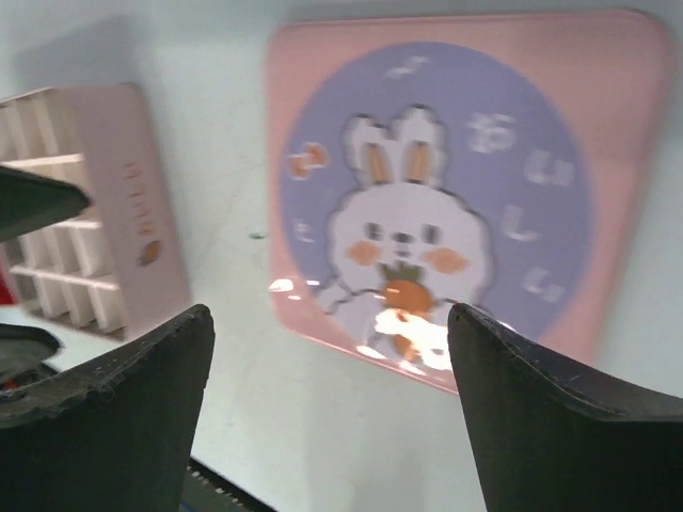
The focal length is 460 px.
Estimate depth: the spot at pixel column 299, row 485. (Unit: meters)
0.368
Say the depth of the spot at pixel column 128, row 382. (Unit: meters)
0.087
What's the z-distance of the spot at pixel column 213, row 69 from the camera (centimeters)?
27.9
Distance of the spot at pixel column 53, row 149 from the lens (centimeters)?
31.7
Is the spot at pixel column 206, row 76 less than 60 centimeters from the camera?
yep
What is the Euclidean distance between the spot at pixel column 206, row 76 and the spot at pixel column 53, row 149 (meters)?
0.129
